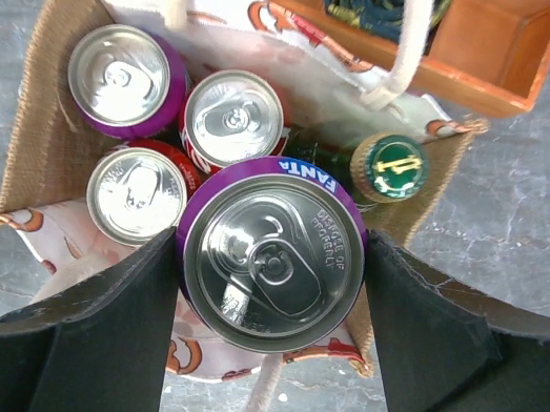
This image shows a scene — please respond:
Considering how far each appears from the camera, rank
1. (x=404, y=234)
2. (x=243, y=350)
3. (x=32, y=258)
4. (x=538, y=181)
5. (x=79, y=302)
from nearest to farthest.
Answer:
(x=79, y=302)
(x=404, y=234)
(x=243, y=350)
(x=32, y=258)
(x=538, y=181)

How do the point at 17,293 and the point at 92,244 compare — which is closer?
the point at 92,244

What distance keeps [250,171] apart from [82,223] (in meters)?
0.145

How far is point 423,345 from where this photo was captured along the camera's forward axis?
9.1cm

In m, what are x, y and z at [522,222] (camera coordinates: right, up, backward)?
(0.217, -0.014, -0.356)

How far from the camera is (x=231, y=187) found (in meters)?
0.124

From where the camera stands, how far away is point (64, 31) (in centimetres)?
19.5

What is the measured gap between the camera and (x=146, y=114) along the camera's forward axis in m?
0.220

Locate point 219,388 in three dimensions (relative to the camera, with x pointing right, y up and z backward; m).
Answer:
(-0.047, -0.154, -0.348)

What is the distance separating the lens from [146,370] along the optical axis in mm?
106

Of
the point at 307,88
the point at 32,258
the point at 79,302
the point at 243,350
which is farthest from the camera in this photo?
the point at 32,258

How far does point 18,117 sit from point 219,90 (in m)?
0.096

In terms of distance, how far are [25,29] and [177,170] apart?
0.212m

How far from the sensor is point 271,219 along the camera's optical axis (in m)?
0.126

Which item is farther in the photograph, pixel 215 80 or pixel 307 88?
pixel 307 88

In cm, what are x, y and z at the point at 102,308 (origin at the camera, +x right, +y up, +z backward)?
(-3.4, -2.0, -8.1)

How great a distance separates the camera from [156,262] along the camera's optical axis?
4.47 inches

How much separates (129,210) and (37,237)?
0.152ft

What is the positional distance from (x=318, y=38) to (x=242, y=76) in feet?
0.165

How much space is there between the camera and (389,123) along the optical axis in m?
0.227

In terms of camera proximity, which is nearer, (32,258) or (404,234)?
(404,234)

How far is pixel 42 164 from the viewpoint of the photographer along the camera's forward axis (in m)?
0.205
